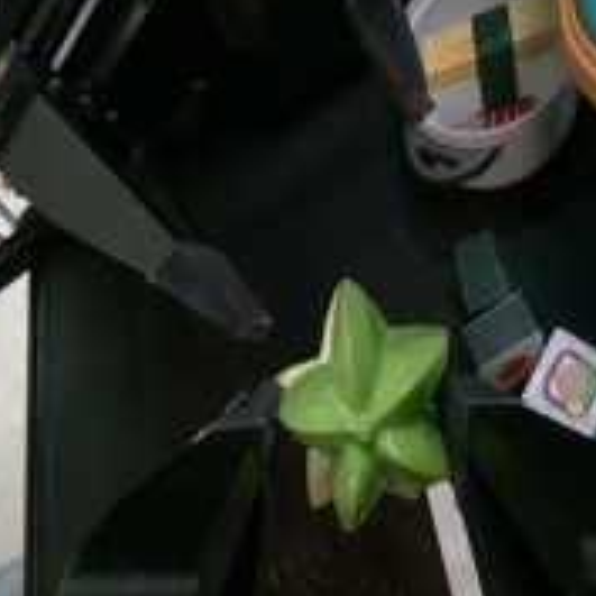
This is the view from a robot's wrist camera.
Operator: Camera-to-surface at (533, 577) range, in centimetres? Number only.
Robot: 10.4
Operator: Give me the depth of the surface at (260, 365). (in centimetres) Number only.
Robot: 35.9
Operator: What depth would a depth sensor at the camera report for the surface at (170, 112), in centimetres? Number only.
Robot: 47.7
